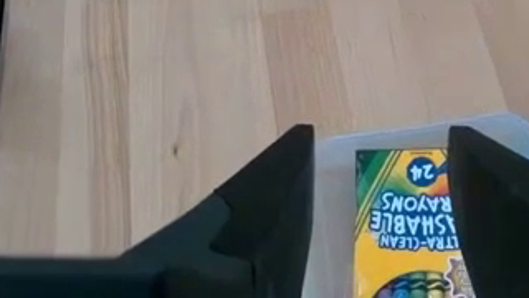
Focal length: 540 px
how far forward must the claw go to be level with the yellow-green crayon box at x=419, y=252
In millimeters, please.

117 mm

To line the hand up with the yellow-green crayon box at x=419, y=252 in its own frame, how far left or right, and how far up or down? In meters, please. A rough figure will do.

right: 0.03 m / down: 0.12 m

